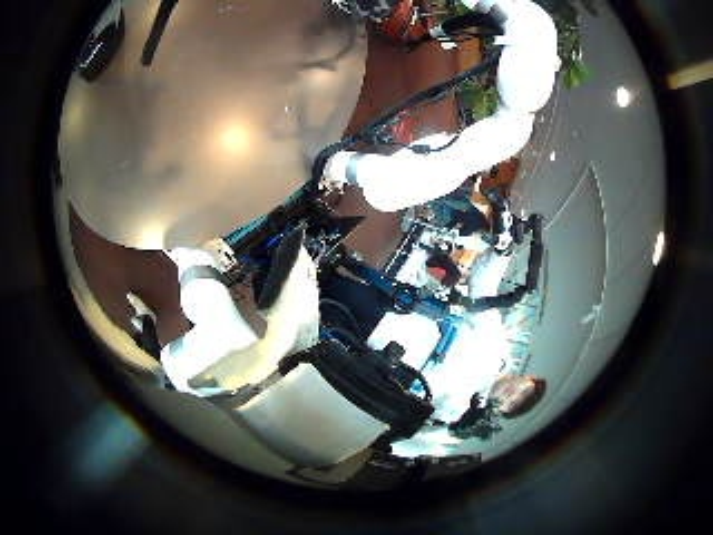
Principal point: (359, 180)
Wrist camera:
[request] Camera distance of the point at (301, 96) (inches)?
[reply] 14 inches, roughly.
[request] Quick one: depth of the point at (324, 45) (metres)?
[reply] Estimated at 0.35 metres.
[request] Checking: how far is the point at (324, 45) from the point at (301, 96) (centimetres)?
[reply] About 16 centimetres.
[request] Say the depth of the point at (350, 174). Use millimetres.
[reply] The camera is 442 millimetres from the point at (350, 174).
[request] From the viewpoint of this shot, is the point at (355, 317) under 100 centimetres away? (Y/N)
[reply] Y
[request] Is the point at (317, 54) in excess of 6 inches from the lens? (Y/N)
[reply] Y
